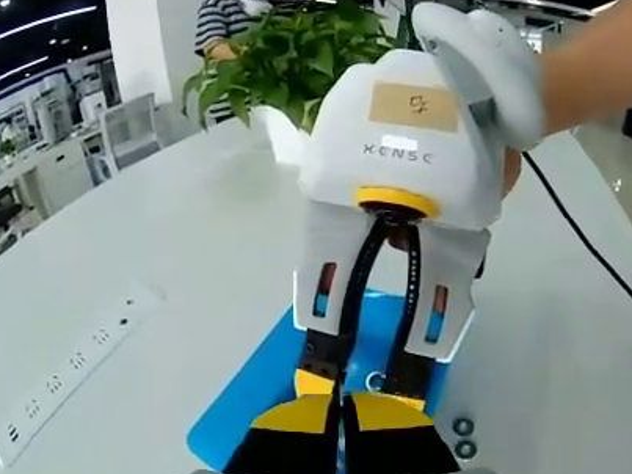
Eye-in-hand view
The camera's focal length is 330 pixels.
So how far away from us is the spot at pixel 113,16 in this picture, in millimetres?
2410 millimetres
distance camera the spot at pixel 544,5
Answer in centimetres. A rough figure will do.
348 centimetres
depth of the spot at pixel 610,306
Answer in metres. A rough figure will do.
0.24 metres
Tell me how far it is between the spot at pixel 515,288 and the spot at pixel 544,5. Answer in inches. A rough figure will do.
243 inches
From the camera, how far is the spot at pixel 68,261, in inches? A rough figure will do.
18 inches
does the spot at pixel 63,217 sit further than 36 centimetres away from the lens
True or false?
true
